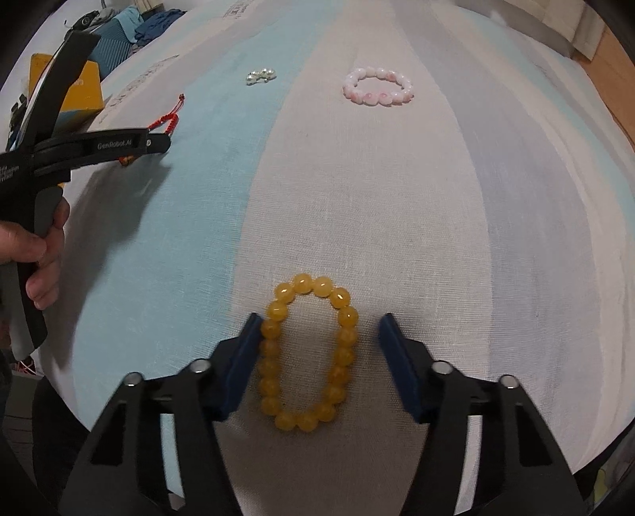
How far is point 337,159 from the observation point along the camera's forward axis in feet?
0.494

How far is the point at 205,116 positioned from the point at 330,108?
11.7 centimetres

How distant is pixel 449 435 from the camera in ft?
0.145

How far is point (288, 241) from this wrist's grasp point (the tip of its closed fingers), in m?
0.050

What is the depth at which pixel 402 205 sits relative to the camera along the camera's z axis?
0.136m

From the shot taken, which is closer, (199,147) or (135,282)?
(135,282)

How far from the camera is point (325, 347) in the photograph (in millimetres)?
110

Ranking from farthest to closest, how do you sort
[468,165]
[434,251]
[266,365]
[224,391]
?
1. [468,165]
2. [434,251]
3. [266,365]
4. [224,391]

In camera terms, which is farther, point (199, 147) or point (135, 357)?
point (199, 147)

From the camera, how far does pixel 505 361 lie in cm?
10.1

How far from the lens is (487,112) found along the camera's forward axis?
18.0cm

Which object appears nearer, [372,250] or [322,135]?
[372,250]

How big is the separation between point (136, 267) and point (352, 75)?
249 mm

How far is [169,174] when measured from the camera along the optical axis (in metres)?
0.156

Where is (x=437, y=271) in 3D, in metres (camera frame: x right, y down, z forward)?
(0.061, 0.007, 0.122)

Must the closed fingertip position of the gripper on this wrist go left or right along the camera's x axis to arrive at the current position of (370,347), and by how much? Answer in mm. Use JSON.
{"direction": "right", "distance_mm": 21}

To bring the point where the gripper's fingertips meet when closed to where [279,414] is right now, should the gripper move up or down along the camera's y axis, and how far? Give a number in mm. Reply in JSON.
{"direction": "down", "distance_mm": 36}

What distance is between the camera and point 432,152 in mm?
153

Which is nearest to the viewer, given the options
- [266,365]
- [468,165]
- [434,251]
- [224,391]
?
[224,391]

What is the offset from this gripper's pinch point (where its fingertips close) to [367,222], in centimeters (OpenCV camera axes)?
(2.3, -5.6, 0.4)

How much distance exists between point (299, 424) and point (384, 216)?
11.8 centimetres

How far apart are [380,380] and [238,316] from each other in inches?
3.01

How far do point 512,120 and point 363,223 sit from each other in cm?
23.7

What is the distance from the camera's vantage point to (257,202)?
14.1 centimetres

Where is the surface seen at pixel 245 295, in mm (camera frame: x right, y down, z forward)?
(-40, 19, 120)

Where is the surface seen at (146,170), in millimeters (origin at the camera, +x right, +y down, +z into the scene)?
(-154, -77, 161)

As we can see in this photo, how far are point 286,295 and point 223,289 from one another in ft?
0.117
